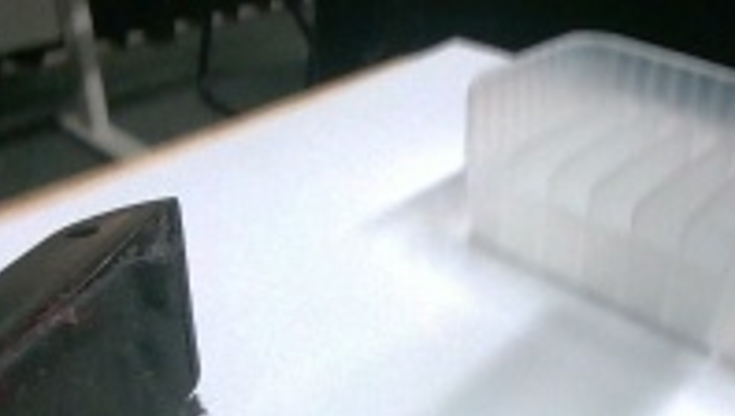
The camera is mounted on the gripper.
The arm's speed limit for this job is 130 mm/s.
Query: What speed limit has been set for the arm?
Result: The arm's speed limit is 130 mm/s.
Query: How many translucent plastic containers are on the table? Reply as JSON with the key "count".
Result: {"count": 1}
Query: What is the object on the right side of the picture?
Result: It is a translucent plastic container with ridged sides.
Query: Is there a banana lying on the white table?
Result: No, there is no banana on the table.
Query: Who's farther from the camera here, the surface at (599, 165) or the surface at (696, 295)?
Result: the surface at (599, 165)
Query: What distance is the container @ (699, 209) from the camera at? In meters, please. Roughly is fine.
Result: 0.4 m
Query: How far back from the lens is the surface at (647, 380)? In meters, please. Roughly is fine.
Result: 0.4 m
